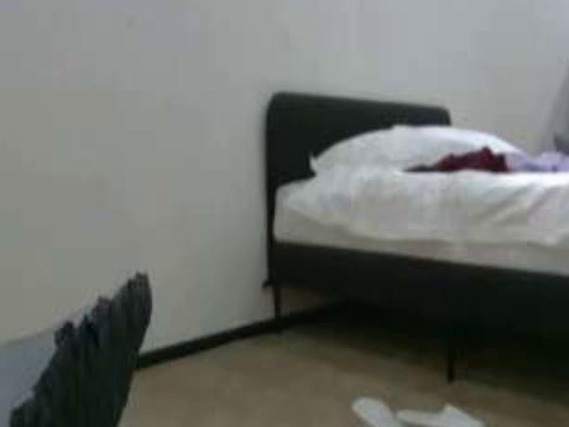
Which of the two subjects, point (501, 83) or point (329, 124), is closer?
point (329, 124)

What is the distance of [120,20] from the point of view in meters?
2.375

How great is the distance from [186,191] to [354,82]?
3.593 feet

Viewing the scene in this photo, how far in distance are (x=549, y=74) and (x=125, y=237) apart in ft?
11.891

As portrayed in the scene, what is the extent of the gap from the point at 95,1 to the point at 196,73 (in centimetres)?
43.7

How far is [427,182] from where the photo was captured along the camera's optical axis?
218.7 cm

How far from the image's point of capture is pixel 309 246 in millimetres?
2623

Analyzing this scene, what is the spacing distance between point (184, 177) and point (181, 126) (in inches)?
6.06

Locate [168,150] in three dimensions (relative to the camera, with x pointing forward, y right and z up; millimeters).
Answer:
(2509, -455, 182)

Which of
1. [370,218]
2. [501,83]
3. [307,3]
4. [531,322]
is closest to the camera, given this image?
[531,322]

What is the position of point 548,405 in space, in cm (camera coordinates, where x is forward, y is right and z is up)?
(186.0, 87.2, -47.3)

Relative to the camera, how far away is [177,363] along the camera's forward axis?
8.210ft

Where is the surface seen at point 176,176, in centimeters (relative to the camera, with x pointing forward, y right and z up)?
(252.7, -43.1, 10.5)

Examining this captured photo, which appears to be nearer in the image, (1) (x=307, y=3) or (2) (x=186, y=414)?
(2) (x=186, y=414)

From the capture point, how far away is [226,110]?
2.680 meters

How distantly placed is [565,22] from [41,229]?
4.240 metres

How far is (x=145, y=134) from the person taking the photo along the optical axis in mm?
2443

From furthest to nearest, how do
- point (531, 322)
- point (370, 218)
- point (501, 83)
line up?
1. point (501, 83)
2. point (370, 218)
3. point (531, 322)

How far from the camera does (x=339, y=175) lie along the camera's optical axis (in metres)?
2.575

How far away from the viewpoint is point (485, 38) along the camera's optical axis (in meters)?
4.006

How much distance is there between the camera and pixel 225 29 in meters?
2.673

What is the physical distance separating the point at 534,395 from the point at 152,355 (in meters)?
1.472
